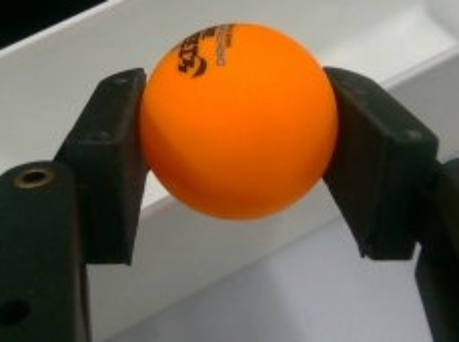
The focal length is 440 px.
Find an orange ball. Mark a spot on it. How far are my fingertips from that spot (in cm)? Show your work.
Where the fingertips would meet: at (235, 147), depth ≈ 11.2 cm
Orange ball: at (239, 113), depth ≈ 8.2 cm
Ahead = object depth − fingertip depth = 8.2 − 11.2 = -3.0 cm
Right of the fingertips ≈ -0.2 cm
Down from the fingertips ≈ -0.9 cm
Total distance = √(ahead² + right² + down²) = √((-3.0)² + (-0.2)² + (-0.9)²) = 3.1 cm
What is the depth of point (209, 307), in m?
0.192
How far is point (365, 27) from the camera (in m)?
0.254
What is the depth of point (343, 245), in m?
0.195
